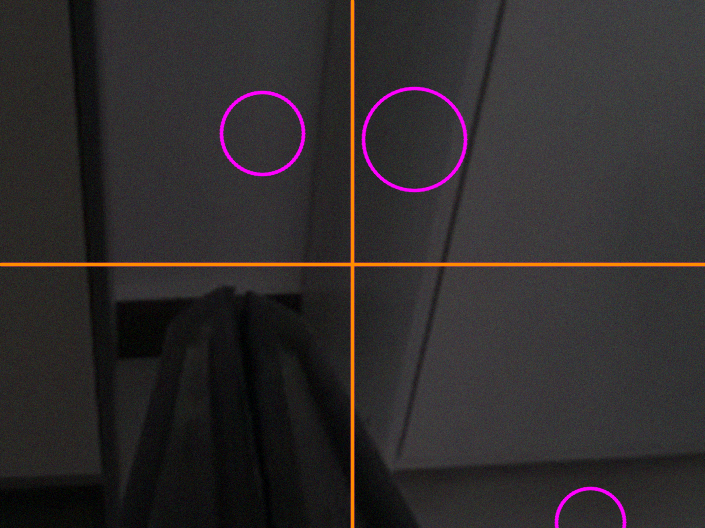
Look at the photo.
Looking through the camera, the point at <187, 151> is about 747 mm away.
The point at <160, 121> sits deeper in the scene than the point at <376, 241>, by 123 mm.
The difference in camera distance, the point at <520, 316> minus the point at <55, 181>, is 116 mm.
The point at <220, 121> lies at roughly 739 mm from the camera.
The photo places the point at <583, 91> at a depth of 487 mm.
